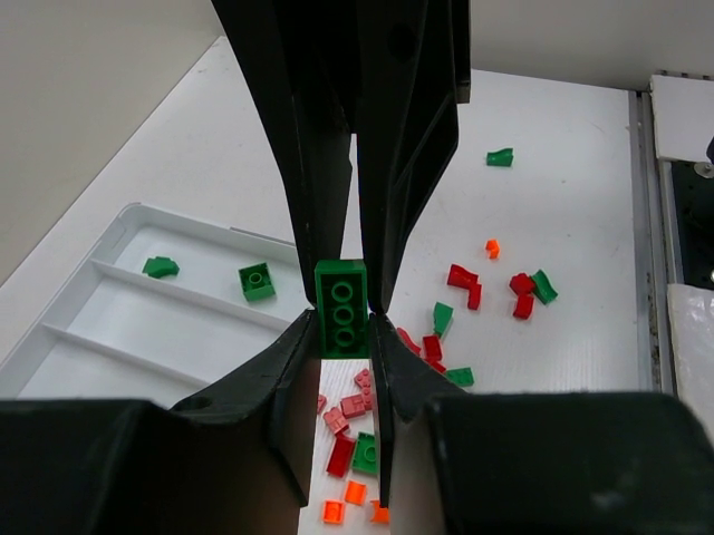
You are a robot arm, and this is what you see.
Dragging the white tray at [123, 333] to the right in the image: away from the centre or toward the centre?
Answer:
toward the centre
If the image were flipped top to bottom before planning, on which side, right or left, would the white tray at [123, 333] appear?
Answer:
left
